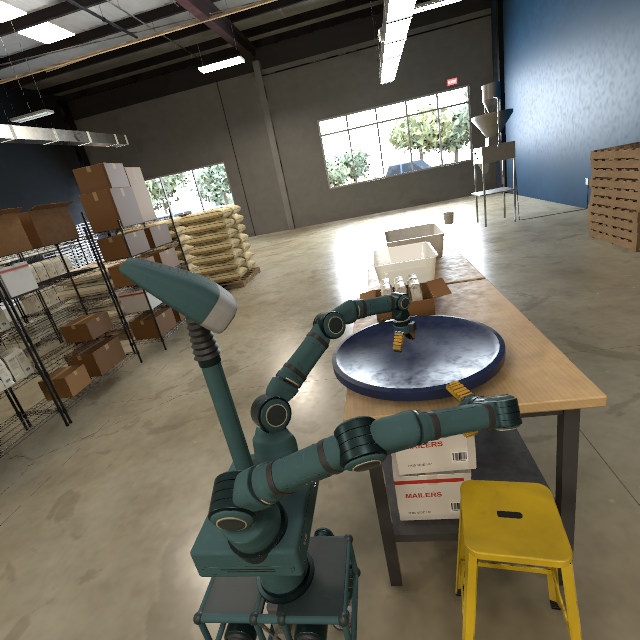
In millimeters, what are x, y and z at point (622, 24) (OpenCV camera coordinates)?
(4946, -4832, 6249)

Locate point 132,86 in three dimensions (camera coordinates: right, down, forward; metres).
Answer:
(-6.924, -8.622, 14.111)

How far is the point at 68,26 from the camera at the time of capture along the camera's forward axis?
9.52m

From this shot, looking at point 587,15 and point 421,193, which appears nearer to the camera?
point 587,15

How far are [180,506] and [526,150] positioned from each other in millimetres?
12260

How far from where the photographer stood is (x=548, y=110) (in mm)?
9157

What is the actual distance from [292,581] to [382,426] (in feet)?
2.51

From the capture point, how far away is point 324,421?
9.449 ft

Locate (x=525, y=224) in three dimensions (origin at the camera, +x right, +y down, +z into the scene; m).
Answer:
(4.202, -1.953, 7.815)

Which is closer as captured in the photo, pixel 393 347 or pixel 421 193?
pixel 393 347

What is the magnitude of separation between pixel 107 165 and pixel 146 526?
157.32 inches

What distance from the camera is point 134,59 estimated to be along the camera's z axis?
12411 mm

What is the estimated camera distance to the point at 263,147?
1432.8 centimetres

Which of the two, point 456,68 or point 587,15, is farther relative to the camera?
point 456,68

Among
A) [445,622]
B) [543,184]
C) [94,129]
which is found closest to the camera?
[445,622]

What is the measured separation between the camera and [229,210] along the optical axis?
744.7 centimetres

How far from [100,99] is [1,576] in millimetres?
16984

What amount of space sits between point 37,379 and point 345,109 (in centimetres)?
1272.9

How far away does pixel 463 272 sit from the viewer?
2.58 m

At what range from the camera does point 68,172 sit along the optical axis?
1420.1cm

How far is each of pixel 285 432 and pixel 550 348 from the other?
1.06 m

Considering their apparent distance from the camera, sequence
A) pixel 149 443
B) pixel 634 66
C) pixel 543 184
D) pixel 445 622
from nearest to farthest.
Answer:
1. pixel 445 622
2. pixel 149 443
3. pixel 634 66
4. pixel 543 184

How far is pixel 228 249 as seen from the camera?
732.0cm
